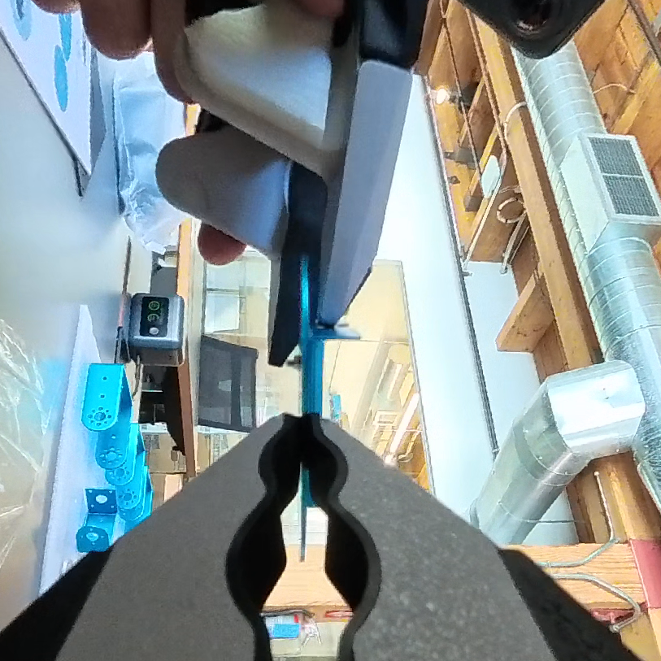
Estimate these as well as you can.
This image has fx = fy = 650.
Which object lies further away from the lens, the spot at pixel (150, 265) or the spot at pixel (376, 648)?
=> spot at pixel (150, 265)
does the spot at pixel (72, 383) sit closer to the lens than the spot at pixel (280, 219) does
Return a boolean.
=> false
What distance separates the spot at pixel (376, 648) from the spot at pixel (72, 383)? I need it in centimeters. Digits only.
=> 43.4
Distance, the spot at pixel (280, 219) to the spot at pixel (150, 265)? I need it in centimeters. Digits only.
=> 76.5
